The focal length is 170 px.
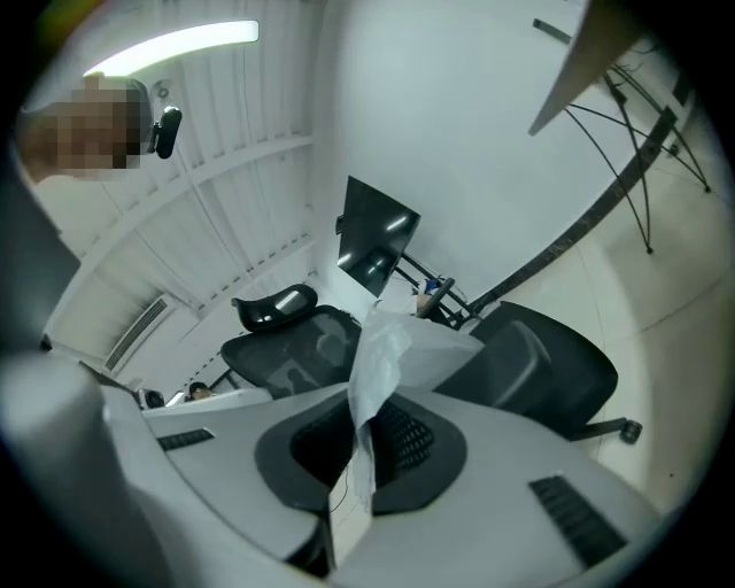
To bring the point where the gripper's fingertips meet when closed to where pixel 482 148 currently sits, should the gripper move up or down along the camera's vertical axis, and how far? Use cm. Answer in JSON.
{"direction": "up", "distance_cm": 97.8}

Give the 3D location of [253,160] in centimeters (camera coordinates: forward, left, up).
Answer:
(140.7, 123.1, 141.9)

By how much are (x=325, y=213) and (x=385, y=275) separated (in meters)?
1.378

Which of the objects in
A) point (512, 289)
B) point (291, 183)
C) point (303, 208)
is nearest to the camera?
point (512, 289)

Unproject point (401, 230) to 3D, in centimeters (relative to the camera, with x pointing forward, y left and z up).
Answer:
(127.8, -26.7, 46.7)

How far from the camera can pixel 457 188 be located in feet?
3.609

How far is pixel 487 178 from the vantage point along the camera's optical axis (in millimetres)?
913

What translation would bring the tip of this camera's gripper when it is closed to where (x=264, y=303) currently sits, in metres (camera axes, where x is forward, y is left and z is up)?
(0.465, 0.362, 0.006)

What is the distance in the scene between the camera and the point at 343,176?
169.8 cm

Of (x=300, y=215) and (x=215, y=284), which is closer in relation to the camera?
(x=215, y=284)

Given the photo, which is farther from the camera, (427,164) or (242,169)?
(242,169)

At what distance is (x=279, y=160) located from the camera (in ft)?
5.383

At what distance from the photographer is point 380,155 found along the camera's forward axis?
1.296 metres

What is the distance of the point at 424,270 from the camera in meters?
1.553

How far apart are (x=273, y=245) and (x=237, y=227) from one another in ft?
2.383

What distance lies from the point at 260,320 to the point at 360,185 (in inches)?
48.26

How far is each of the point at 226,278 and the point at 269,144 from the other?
190.0 centimetres

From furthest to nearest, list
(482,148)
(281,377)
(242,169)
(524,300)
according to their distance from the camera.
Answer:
1. (242,169)
2. (524,300)
3. (482,148)
4. (281,377)

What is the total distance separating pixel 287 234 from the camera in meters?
2.625

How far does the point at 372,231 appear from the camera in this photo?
146.9 cm

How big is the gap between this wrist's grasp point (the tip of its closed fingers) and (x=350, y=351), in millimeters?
478

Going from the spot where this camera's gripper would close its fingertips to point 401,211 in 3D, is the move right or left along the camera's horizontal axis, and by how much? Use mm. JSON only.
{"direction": "right", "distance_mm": 258}

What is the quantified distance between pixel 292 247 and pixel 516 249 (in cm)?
302.1

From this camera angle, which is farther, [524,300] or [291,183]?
[291,183]

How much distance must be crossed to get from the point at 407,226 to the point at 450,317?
1108mm

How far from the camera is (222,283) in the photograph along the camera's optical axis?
6.965 ft

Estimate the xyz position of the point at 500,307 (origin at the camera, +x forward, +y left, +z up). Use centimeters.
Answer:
(52.5, -47.5, -5.9)
